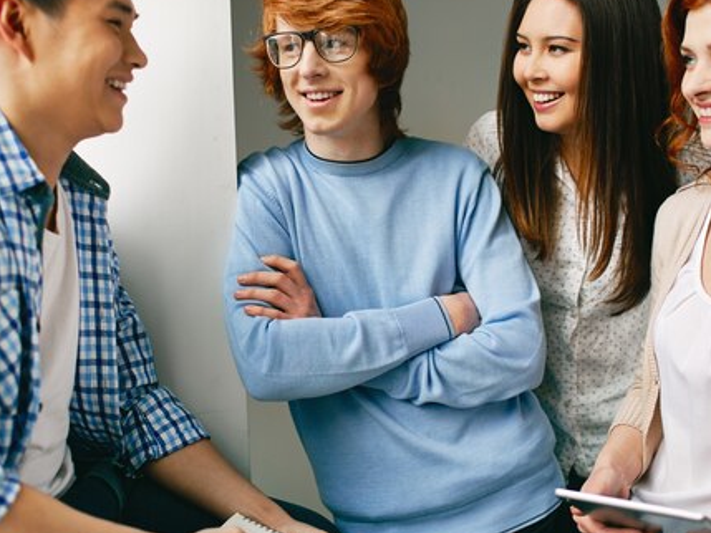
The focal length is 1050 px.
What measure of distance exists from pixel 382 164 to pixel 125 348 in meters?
0.52

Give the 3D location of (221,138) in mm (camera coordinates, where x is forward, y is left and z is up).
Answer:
(1777, 226, 217)

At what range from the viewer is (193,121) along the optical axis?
5.81 feet

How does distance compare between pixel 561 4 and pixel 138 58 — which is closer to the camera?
pixel 138 58

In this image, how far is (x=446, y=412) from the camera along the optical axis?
1.72 metres

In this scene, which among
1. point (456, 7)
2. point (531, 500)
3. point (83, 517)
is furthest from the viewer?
point (456, 7)

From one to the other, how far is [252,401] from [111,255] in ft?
4.54

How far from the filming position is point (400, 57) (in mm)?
1800

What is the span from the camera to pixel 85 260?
61.5 inches

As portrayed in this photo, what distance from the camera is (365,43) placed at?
1726 millimetres

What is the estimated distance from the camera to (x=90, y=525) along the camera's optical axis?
1.24 metres

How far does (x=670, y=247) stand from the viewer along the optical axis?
64.4 inches

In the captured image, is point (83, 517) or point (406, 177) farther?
point (406, 177)

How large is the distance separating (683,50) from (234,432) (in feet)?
3.20

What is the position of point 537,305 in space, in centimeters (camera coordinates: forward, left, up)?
(174, -30, -6)

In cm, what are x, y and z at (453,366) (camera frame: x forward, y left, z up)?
(166, -16, -16)

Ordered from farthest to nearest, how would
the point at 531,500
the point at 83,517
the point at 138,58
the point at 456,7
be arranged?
the point at 456,7 > the point at 531,500 > the point at 138,58 > the point at 83,517

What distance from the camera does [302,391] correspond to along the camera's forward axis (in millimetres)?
1630

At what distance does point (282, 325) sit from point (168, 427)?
0.82 feet

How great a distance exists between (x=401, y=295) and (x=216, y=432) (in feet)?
1.34

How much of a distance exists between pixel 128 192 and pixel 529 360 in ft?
2.39

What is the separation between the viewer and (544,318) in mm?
1944

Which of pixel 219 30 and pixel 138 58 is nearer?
pixel 138 58
